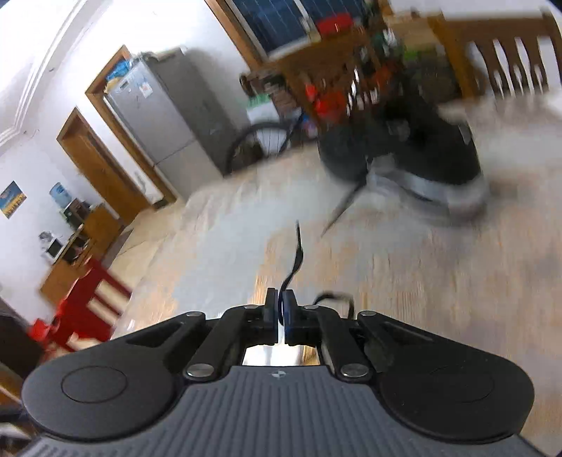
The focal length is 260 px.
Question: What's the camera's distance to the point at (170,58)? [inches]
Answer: 64.7 inches

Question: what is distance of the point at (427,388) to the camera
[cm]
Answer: 4.4 centimetres

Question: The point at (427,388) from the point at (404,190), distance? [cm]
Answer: 29.2 centimetres

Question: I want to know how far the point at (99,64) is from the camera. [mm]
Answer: 1893 millimetres

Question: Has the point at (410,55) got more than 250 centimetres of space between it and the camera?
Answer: no

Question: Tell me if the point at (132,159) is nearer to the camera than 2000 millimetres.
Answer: no

